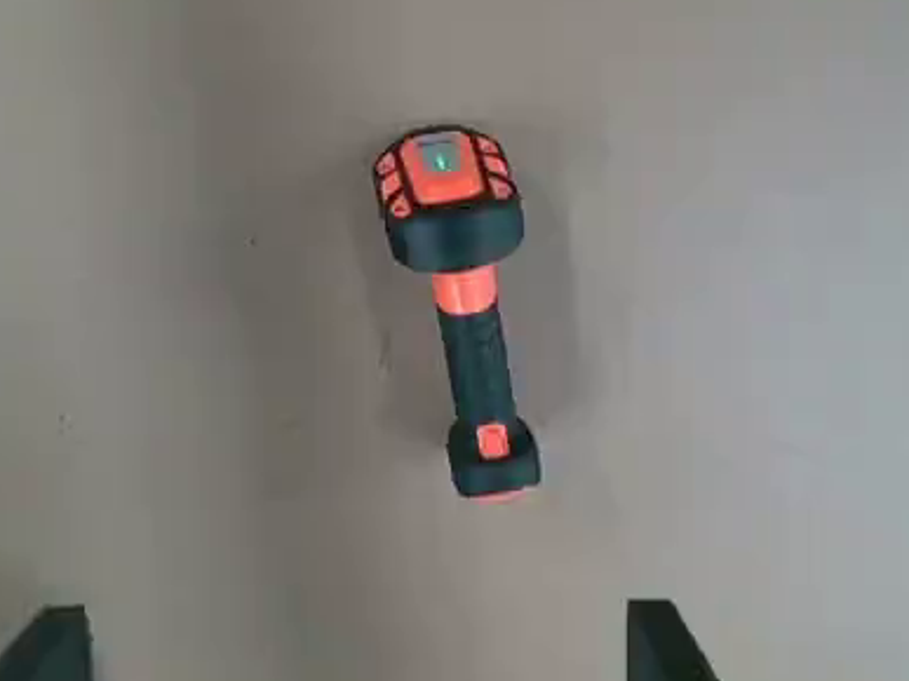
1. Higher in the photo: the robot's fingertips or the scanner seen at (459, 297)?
the scanner seen at (459, 297)
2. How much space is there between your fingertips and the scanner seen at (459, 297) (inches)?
12.0
